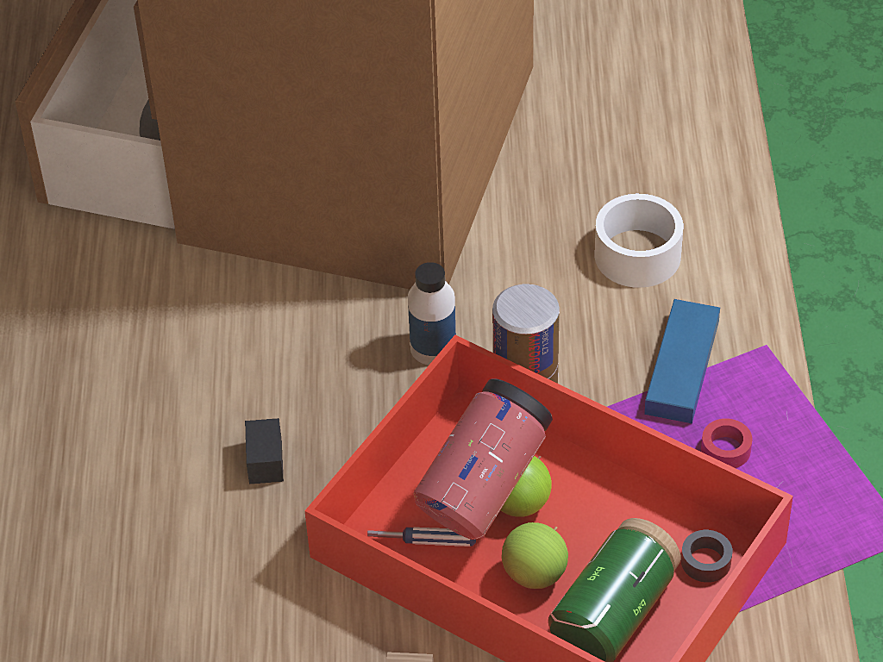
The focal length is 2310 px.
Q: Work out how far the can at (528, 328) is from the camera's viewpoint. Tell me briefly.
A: The can at (528, 328) sits about 2.26 metres away.
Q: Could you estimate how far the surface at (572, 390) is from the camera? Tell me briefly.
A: The depth is 2.27 metres.
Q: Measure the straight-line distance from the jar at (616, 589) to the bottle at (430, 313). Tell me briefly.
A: About 0.38 metres.
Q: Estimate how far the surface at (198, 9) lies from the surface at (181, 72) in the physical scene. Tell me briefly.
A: About 0.09 metres, straight-line.
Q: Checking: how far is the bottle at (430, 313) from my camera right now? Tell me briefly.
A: Its depth is about 2.33 metres.
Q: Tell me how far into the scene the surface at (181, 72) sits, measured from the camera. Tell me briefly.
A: I'd say 2.32 metres.
